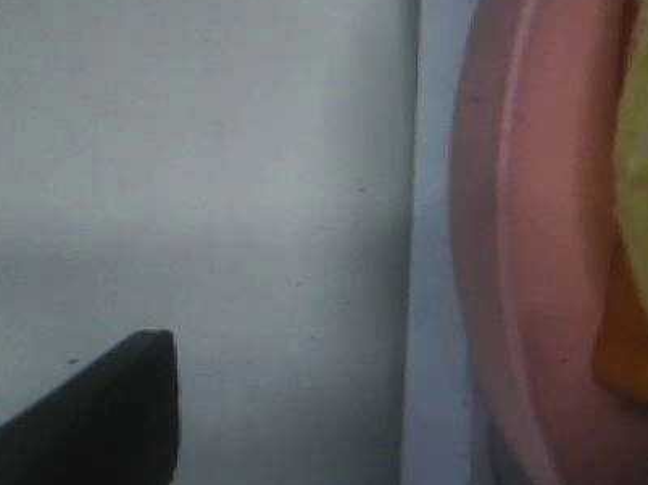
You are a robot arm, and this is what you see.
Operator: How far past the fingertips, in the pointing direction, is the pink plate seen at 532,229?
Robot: about 71 mm
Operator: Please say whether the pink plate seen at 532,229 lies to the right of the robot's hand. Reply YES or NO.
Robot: YES
